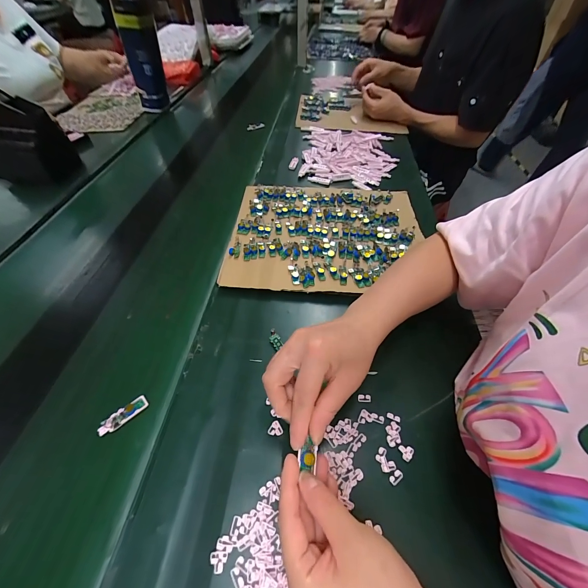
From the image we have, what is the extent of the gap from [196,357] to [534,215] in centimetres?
39.2

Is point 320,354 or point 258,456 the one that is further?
point 258,456

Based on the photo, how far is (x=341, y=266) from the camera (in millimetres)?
454

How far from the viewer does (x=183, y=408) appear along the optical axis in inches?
12.71

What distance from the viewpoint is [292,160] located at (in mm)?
730

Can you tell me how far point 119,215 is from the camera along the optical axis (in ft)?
2.967

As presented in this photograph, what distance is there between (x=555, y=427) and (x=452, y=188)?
104.9 centimetres

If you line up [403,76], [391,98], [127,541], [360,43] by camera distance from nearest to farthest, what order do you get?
[127,541], [391,98], [403,76], [360,43]

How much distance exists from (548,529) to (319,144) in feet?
2.810

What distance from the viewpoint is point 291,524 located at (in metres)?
0.194

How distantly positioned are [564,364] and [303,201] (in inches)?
18.85

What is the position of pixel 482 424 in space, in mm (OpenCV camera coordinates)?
(149, 103, 219)

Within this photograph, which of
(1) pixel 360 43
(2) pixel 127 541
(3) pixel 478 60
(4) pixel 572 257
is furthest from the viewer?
(1) pixel 360 43

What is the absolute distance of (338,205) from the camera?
57.4 centimetres

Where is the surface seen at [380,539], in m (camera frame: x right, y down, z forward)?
(0.058, 0.165, 0.185)

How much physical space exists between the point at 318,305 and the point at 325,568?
311 mm

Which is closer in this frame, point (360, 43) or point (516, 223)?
point (516, 223)

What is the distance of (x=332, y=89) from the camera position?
1125mm

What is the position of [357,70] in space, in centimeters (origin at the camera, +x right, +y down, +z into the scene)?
(21.3, -74.8, 94.1)

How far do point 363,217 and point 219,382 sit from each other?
39.8 cm

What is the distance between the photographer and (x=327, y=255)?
0.468 m

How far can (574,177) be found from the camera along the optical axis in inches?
8.76
